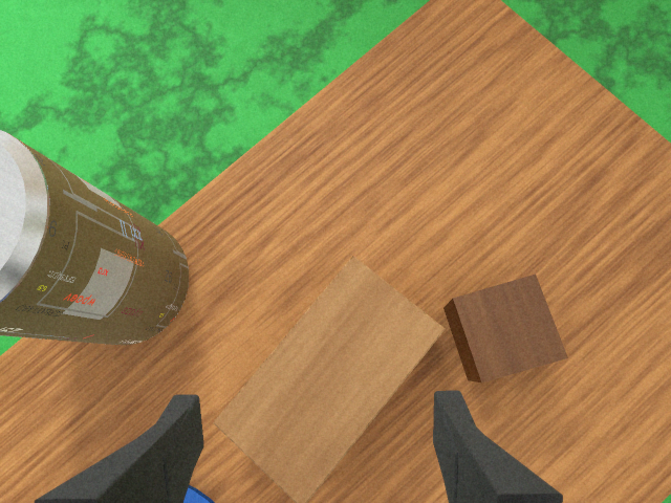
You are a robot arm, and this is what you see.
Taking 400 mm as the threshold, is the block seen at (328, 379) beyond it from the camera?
Nope.
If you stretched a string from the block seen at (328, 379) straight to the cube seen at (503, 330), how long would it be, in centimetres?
Roughly 7.6 cm.
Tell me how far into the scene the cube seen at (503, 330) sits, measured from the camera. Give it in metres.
Roughly 0.210 m.
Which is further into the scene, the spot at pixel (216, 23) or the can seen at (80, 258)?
The spot at pixel (216, 23).
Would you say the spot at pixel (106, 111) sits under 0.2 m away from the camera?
Nope.
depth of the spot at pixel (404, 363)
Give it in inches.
Roughly 8.1 in.
